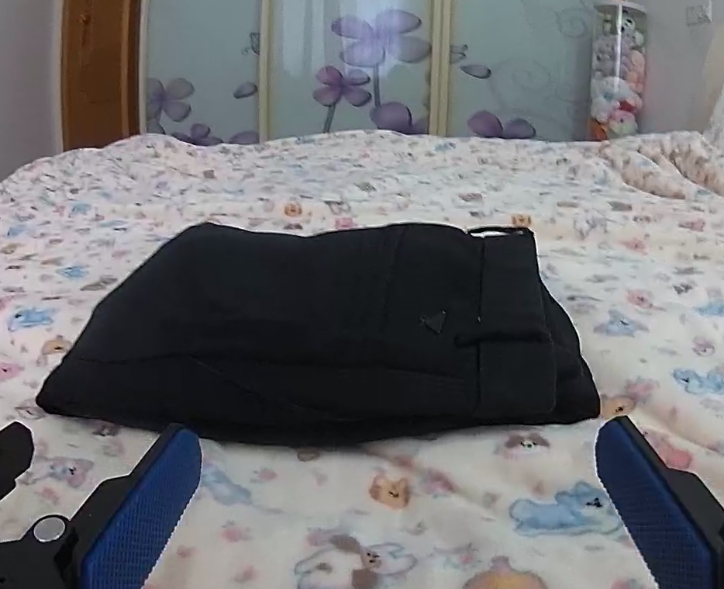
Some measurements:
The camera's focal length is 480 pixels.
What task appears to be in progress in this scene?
The gripper appears to be handling or folding a garment.
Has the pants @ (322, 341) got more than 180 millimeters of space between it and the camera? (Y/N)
Y.
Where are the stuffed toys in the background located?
Inside a clear cylindrical container
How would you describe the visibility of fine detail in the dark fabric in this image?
Fine detail is difficult to discern because the fabric appears almost uniformly dark.
